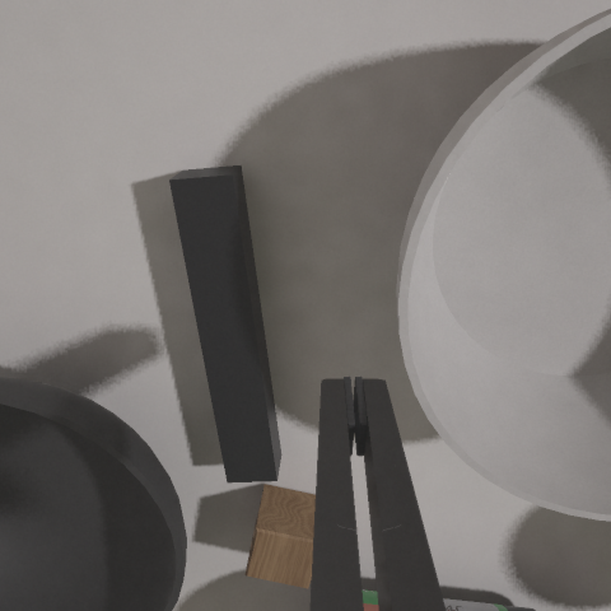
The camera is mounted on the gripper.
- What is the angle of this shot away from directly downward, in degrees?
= 24
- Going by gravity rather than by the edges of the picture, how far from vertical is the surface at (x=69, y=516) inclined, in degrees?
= 89
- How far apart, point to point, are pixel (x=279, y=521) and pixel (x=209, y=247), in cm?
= 12.0
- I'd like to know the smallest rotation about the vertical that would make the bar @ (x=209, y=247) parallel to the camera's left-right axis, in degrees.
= 84
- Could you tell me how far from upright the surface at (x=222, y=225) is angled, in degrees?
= 90
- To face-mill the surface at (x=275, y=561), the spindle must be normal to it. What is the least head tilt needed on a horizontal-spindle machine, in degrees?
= 90
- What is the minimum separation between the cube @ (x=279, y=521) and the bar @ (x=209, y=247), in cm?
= 1.5
